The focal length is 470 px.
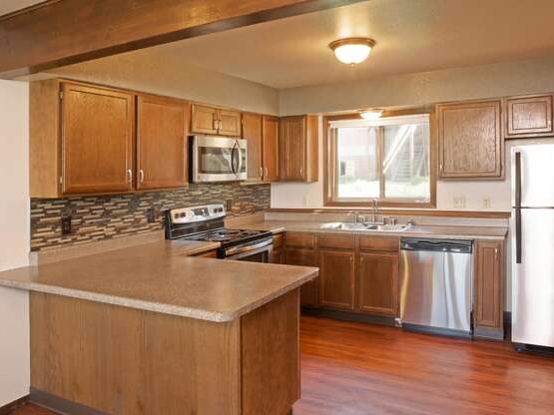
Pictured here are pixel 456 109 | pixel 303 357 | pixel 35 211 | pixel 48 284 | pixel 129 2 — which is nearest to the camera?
pixel 129 2

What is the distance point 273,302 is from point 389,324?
2.18m

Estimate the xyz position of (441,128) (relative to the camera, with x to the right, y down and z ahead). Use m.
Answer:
(1.53, -0.73, 4.33)

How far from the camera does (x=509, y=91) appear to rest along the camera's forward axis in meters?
4.05

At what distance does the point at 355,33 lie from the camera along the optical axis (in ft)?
10.4

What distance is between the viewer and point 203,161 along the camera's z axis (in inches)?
155

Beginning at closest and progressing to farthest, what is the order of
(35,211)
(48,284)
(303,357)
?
1. (48,284)
2. (35,211)
3. (303,357)

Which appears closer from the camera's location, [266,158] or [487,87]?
[487,87]

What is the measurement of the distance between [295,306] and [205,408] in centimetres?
74

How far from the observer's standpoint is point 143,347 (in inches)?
97.1

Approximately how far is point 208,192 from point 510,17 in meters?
2.90

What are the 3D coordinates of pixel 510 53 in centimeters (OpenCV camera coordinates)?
(189, -125, 377)

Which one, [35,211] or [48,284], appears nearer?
[48,284]

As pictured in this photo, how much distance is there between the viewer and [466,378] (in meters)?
3.17

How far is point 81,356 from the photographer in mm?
2698

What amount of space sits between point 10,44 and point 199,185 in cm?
212

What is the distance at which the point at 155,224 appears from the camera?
3938 mm

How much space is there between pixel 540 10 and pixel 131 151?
2.75 metres

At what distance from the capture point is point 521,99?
401cm

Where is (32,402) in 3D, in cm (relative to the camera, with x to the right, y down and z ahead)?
(-149, 119, 294)

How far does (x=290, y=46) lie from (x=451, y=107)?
1728 millimetres

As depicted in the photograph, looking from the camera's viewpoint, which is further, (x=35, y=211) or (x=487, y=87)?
(x=487, y=87)

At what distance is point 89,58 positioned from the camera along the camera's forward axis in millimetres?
2344
